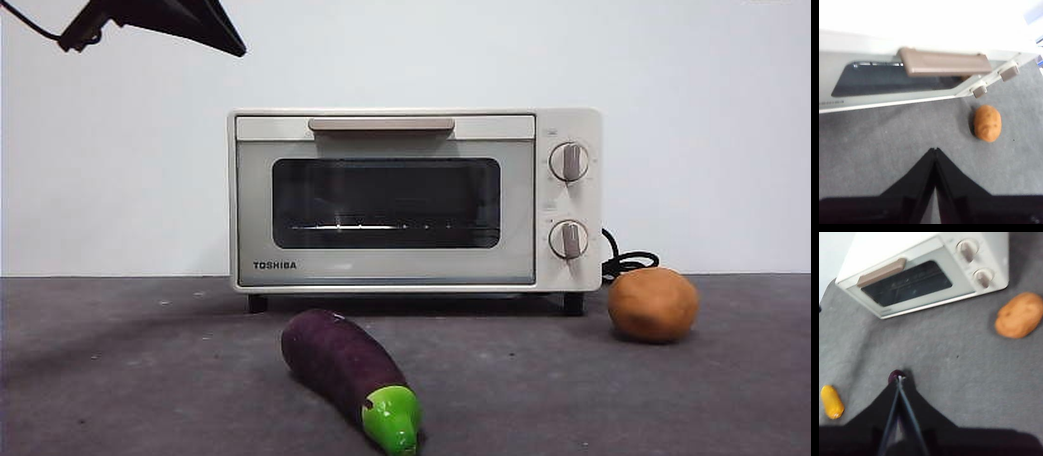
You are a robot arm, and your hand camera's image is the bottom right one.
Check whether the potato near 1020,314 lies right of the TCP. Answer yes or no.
yes
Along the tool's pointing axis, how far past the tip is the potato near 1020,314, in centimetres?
25.4cm
